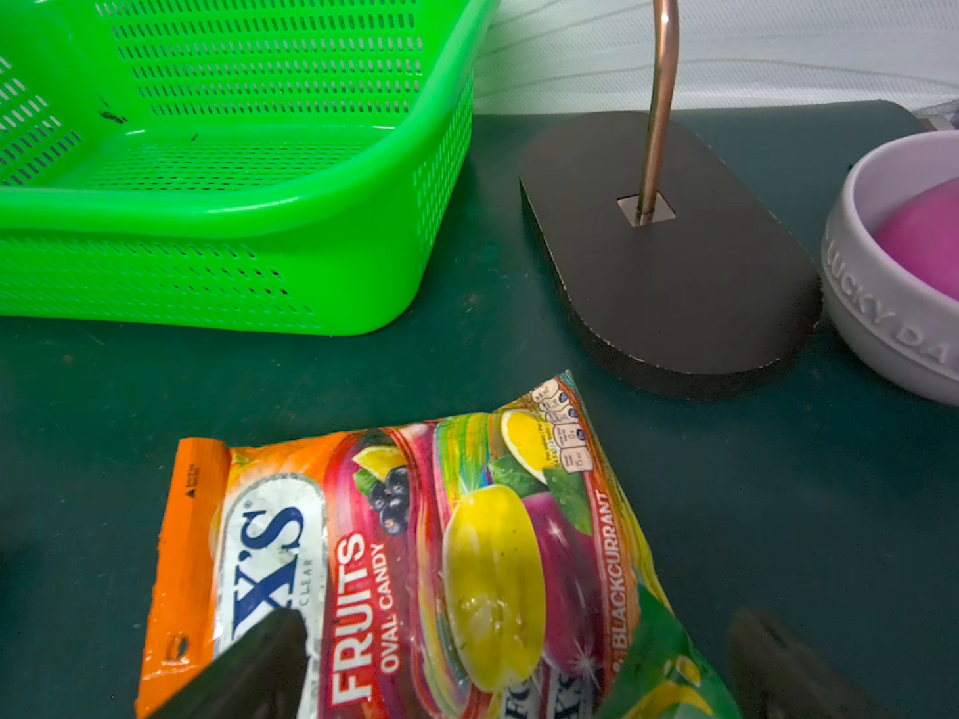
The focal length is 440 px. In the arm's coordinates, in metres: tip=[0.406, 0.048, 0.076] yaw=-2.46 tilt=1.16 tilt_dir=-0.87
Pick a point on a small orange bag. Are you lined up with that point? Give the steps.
Small orange bag: at (385, 545)
Spot straight below the gripper: (523, 676)
Error right in the picture: about -0.044 m
Error up in the picture: about 0.035 m
Picture right, in the arm's axes = (cos(yaw), sin(yaw)) = (cos(-2.46), sin(-2.46)) = (-0.777, -0.630)
Picture up, in the arm's axes = (-sin(yaw), cos(yaw)) = (0.630, -0.777)
Move = error right * picture right + error up * picture up = -0.044 * (-0.777, -0.630) + 0.035 * (0.630, -0.777) = (0.056, 0.001) m
Goal = tip + move = (0.406, 0.048) + (0.056, 0.001) = (0.462, 0.049) m
Length of the move = sqrt(0.056^2 + 0.001^2) = 0.056 m
Lined up (within 0.02 m)? 0.056 >= 0.02, so no
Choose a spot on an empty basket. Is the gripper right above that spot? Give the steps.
Empty basket: at (173, 212)
Spot straight below the gripper: (523, 676)
Error right in the picture: about -0.126 m
Error up in the picture: about 0.129 m
Picture right, in the arm's axes = (cos(yaw), sin(yaw)) = (cos(-2.46), sin(-2.46)) = (-0.777, -0.630)
Picture up, in the arm's axes = (-sin(yaw), cos(yaw)) = (0.630, -0.777)
Move = error right * picture right + error up * picture up = -0.126 * (-0.777, -0.630) + 0.129 * (0.630, -0.777) = (0.179, -0.021) m
Goal = tip + move = (0.406, 0.048) + (0.179, -0.021) = (0.585, 0.027) m
Length of the move = sqrt(0.179^2 + (-0.021)^2) = 0.180 m
Lined up (within 0.02 m)? 0.180 >= 0.02, so no
